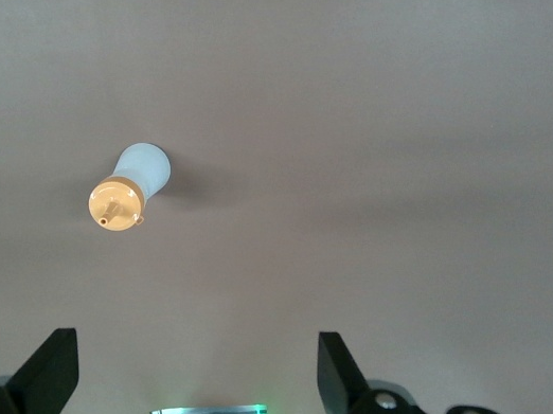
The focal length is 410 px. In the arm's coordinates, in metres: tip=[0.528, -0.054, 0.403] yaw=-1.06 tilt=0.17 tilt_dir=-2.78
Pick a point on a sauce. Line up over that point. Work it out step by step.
Sauce: at (128, 189)
Where the gripper would land: (224, 152)
Error right in the image ≈ -0.092 m
Error up in the image ≈ -0.007 m
Image right, in the arm's axes = (cos(yaw), sin(yaw)) = (cos(-1.06), sin(-1.06)) = (0.489, -0.872)
Image up, in the arm's axes = (-sin(yaw), cos(yaw)) = (0.872, 0.489)
Move = error right · image right + error up · image up = -0.092 · (0.489, -0.872) + (-0.007) · (0.872, 0.489) = (-0.051, 0.077) m
New position = tip + move = (0.528, -0.054) + (-0.051, 0.077) = (0.477, 0.023) m
Distance to move = √((-0.051)² + 0.077²) = 0.092 m
Lined up already (within 0.02 m)? 0.092 ≥ 0.02, so no
